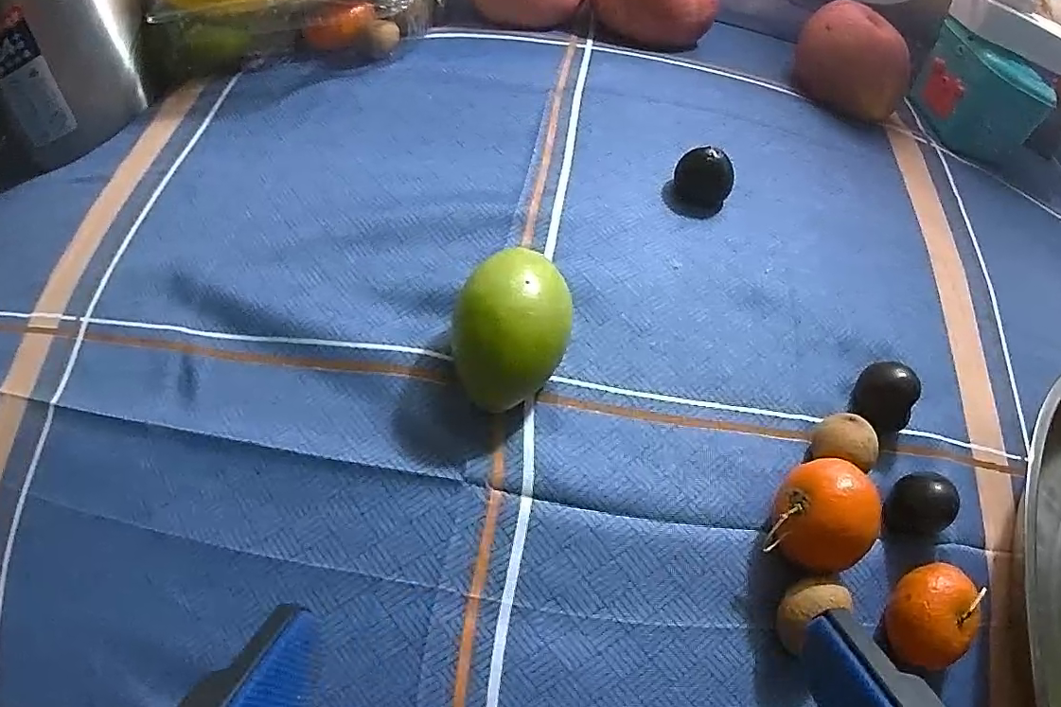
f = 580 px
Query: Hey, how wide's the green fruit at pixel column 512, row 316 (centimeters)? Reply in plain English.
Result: Side to side, the width of the green fruit at pixel column 512, row 316 is about 3.7 centimeters.
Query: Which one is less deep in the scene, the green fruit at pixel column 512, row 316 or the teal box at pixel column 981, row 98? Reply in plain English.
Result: Of the green fruit at pixel column 512, row 316 and the teal box at pixel column 981, row 98, the one in front from the camera's view is the green fruit.
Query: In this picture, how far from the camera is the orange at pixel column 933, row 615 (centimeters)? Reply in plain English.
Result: The orange at pixel column 933, row 615 has a depth from the camera of 15.2 centimeters.
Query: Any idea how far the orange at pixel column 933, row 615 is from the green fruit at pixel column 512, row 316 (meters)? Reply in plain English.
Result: The distance from the orange at pixel column 933, row 615 to the green fruit at pixel column 512, row 316 is 0.164 meters.
